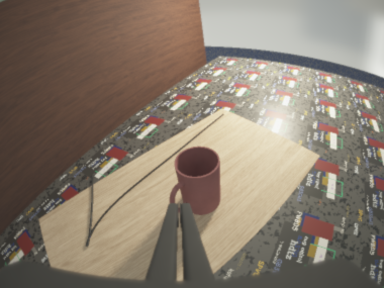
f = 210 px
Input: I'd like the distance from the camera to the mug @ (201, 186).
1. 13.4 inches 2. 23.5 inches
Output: 1.
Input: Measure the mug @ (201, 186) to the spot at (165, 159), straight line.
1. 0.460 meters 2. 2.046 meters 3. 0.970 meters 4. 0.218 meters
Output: 4.
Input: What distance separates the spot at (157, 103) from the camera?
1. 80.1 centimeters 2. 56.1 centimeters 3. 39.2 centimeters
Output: 1.
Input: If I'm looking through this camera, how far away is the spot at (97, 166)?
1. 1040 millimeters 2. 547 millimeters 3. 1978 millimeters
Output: 2.
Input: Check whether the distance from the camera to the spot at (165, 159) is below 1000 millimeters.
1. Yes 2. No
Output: 1.
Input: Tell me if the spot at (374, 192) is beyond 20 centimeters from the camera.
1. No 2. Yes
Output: 2.
